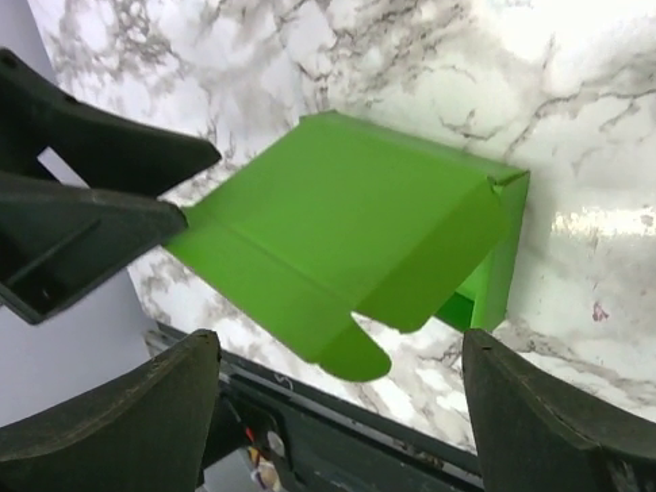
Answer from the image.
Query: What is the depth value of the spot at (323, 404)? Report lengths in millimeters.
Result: I'd say 455 mm.
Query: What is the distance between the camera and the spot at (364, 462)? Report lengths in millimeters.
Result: It's about 427 mm away.
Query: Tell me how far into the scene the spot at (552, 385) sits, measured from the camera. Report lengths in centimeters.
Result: Roughly 9.5 cm from the viewpoint.
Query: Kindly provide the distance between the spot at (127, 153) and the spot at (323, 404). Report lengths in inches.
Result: Estimated: 10.7 in.
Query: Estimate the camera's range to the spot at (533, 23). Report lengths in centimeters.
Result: Roughly 20.2 cm.
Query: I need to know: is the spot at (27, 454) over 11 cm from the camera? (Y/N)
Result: N
